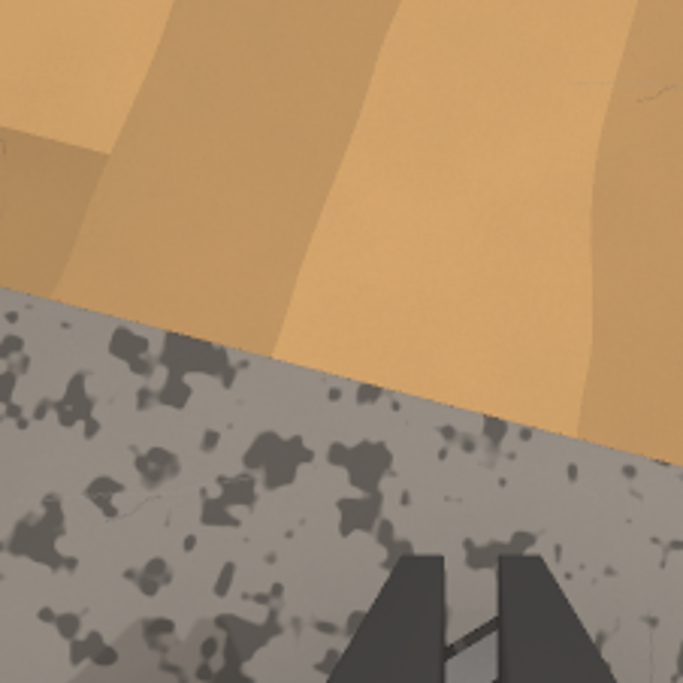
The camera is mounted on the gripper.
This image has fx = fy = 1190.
the spot at [98, 119] z distance from camera (cm):
19.1
the spot at [648, 382] camera distance (cm):
18.7
the spot at [252, 258] range from camera (cm):
18.9
